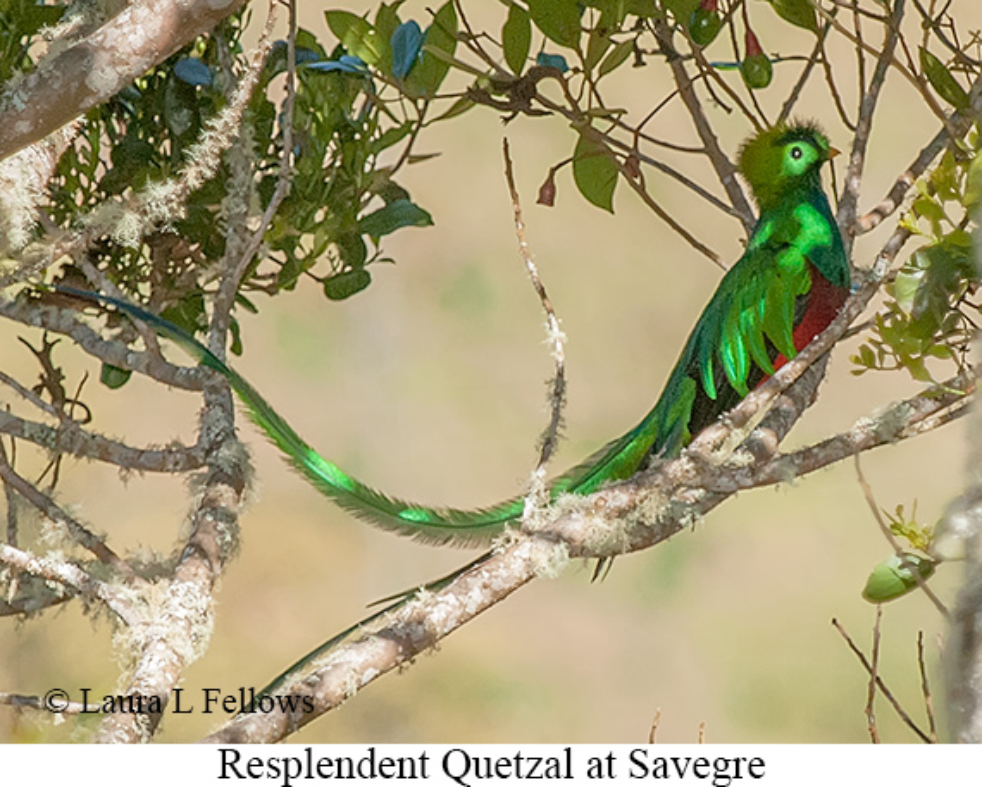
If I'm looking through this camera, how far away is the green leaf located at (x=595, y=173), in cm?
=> ~178.1 cm
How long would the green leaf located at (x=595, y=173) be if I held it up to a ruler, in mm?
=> ~72 mm
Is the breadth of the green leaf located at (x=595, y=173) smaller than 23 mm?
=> nope
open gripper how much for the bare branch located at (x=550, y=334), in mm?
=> ~11 mm
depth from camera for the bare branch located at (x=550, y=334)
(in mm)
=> ~1447 mm
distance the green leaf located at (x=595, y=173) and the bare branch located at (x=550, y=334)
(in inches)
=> ~14.7 in
